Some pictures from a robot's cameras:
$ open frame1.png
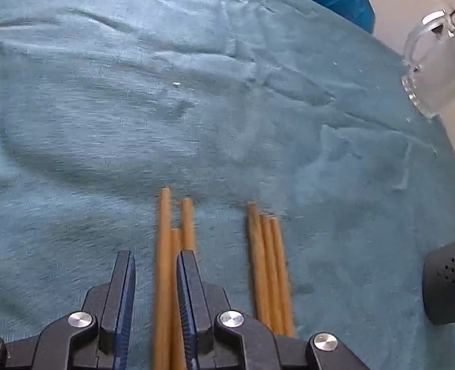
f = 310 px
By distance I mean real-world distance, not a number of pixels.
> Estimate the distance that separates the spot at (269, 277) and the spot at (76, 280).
3.8in
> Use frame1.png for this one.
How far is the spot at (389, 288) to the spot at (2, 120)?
11.2in
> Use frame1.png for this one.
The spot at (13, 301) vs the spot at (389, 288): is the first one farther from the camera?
nope
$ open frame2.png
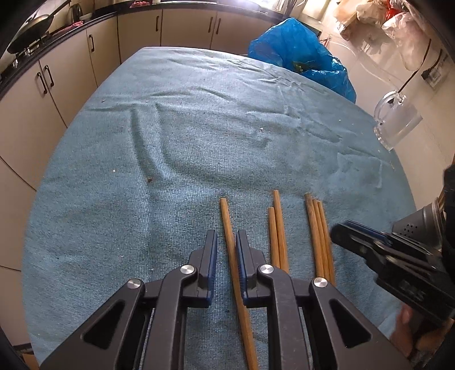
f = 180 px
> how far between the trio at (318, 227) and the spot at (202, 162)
5.0in
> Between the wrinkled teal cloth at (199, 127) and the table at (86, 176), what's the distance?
4.9in
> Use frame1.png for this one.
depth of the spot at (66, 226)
4.9in
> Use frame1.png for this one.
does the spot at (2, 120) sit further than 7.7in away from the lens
nope
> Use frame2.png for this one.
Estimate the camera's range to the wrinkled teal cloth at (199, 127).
6.7in
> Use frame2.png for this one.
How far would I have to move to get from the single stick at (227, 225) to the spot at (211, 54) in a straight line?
12.8in
